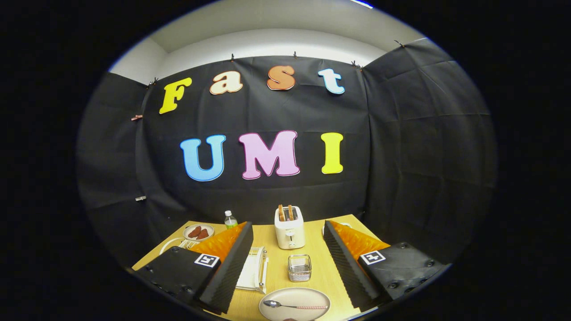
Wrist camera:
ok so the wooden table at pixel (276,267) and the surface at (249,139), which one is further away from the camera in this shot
the surface at (249,139)

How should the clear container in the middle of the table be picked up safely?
Grip it gently by its sides and keep it upright, since it may be breakable.

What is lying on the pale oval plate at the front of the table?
A spoon

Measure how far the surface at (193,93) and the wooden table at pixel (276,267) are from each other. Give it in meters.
approx. 1.278 m

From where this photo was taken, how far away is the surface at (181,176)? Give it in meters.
approx. 0.792 m

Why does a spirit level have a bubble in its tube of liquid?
The bubble rises to the highest point of the tube, so it sits in the centre when the surface is level.

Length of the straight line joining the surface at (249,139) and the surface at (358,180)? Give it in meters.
approx. 0.803 m

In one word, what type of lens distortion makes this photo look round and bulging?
Fisheye

